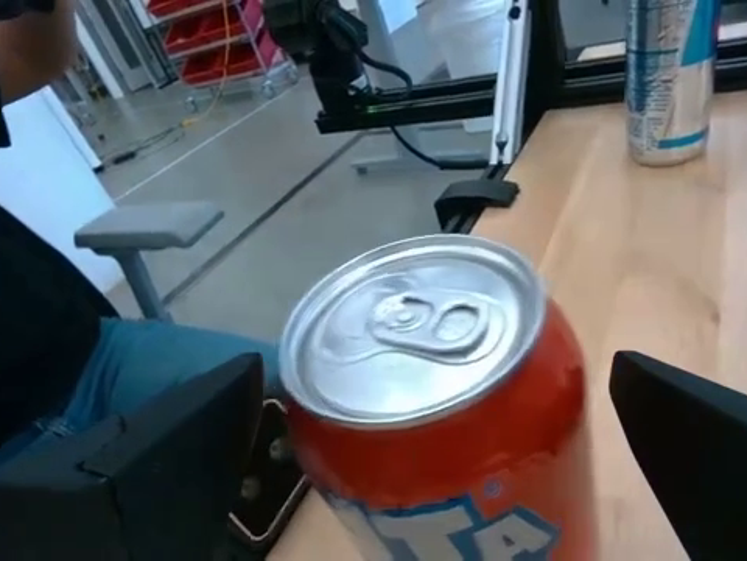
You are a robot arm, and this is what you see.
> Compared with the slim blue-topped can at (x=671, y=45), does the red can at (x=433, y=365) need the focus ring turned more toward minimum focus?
Yes.
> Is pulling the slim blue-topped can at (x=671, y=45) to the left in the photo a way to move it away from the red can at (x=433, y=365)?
No.
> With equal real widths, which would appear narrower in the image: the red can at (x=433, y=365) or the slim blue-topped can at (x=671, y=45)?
The slim blue-topped can.
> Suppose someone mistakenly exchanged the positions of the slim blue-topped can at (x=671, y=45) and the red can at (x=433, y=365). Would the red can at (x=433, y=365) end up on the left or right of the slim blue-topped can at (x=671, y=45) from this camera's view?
Right.
